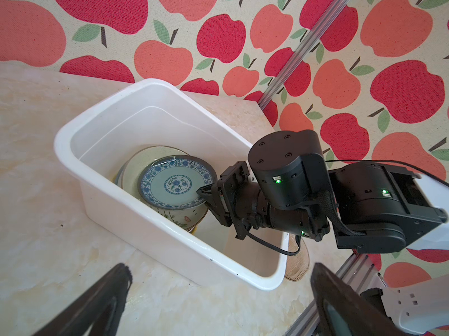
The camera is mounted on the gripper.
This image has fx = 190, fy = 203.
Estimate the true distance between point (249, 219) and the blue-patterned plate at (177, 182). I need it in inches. About 7 in apart.
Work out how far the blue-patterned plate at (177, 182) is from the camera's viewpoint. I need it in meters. Somewhere near 0.37 m.
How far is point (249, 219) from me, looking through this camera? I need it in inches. I'd estimate 10 in.
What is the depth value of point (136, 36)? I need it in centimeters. 49 cm from the camera.
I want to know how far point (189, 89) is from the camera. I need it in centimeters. The depth is 71 cm.
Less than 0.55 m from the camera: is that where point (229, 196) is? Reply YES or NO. YES
